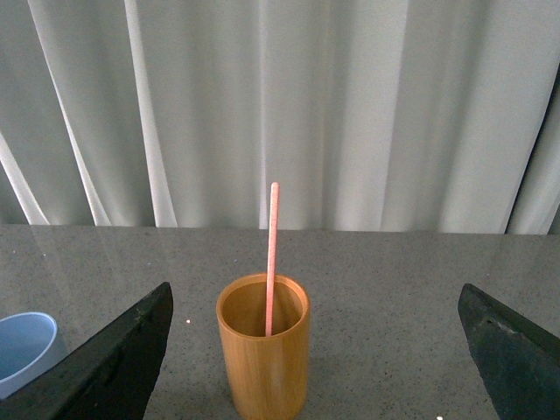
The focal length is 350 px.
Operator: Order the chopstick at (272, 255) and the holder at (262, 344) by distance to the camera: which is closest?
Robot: the holder
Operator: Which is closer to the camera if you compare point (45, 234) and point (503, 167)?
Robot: point (503, 167)
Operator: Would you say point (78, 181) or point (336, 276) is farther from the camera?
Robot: point (78, 181)
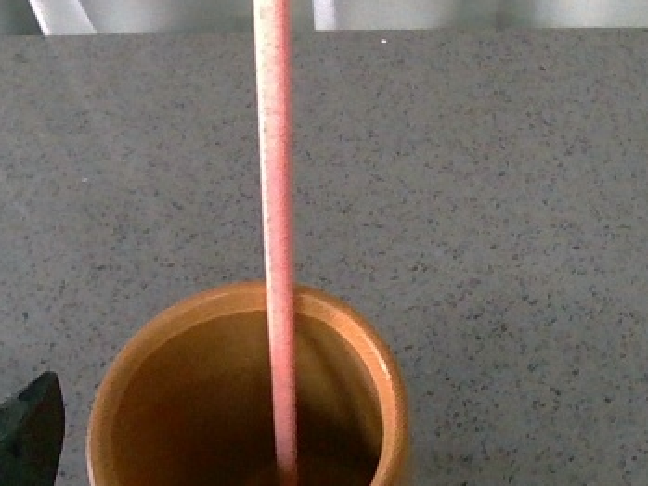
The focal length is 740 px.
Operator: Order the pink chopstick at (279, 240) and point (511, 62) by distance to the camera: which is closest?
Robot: the pink chopstick at (279, 240)
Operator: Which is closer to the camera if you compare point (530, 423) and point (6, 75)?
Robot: point (530, 423)
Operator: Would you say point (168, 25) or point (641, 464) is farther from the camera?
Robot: point (168, 25)
